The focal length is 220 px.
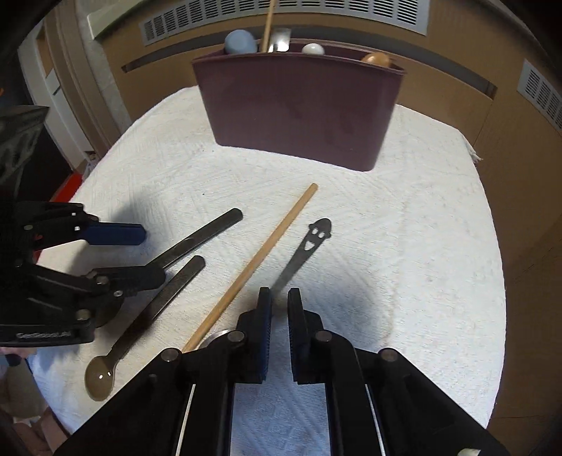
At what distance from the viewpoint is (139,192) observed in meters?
0.20

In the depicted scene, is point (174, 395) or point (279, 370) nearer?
point (174, 395)

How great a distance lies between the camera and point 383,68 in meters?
0.10

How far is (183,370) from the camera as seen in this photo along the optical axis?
6.2 centimetres

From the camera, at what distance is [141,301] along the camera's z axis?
0.443 ft

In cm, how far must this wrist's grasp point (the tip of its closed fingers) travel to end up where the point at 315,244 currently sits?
4.6

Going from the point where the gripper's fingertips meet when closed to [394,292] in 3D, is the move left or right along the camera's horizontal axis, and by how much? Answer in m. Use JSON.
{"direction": "right", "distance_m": 0.077}

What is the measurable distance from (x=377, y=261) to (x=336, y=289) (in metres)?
0.04

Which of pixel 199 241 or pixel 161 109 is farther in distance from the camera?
pixel 161 109

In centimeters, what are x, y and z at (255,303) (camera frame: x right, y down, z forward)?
(-1.6, 4.2, 13.4)

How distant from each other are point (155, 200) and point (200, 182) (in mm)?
49

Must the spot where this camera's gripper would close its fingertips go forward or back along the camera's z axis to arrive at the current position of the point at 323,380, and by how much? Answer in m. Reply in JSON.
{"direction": "back", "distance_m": 0.067}

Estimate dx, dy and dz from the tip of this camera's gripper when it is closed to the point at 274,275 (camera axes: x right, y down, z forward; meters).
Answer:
(-0.004, -0.012, 0.013)

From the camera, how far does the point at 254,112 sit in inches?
6.78

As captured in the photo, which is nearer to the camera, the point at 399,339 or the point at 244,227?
the point at 399,339

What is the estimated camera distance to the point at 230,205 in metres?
0.18

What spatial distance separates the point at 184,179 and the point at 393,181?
0.20 metres

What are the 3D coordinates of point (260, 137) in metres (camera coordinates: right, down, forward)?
(-0.019, -0.100, 0.197)

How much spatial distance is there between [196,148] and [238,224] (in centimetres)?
12.9

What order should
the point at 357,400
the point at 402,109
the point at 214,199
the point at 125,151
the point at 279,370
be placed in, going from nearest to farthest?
the point at 357,400, the point at 279,370, the point at 214,199, the point at 125,151, the point at 402,109

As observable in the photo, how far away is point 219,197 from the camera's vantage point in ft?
0.60

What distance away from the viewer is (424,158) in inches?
7.90

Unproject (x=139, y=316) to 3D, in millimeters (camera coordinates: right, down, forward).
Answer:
(-104, 58, 128)

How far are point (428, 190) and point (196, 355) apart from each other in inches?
8.96

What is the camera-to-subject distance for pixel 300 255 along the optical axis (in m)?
0.15

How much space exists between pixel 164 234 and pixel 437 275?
0.22 meters

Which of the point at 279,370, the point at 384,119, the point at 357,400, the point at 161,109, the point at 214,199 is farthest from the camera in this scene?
the point at 161,109
